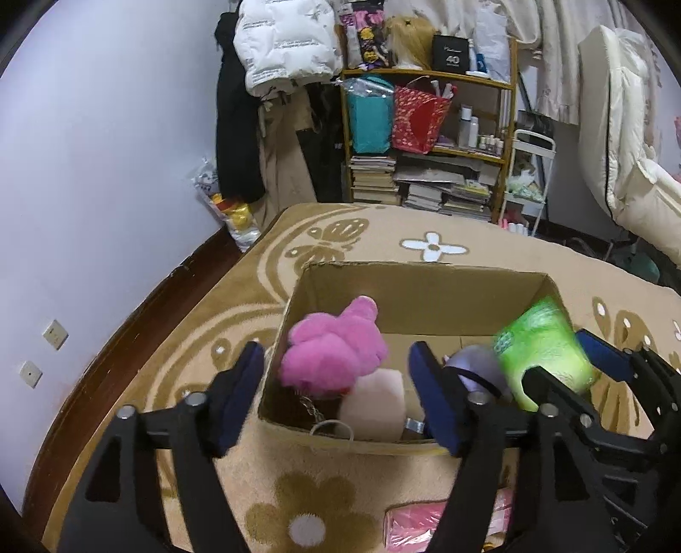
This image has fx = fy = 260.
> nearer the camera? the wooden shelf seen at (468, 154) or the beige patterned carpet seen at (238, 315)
the beige patterned carpet
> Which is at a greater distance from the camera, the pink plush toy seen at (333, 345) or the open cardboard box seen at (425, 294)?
the open cardboard box
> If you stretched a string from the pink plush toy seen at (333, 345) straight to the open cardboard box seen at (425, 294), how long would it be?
4.3 inches
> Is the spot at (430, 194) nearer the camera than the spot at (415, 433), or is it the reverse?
the spot at (415, 433)
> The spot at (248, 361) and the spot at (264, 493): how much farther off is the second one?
3.2 inches
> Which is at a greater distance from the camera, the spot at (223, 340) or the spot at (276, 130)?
the spot at (276, 130)
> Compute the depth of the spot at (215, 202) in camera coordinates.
38.7 inches
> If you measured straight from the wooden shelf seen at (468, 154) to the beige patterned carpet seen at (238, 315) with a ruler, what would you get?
39.8 inches
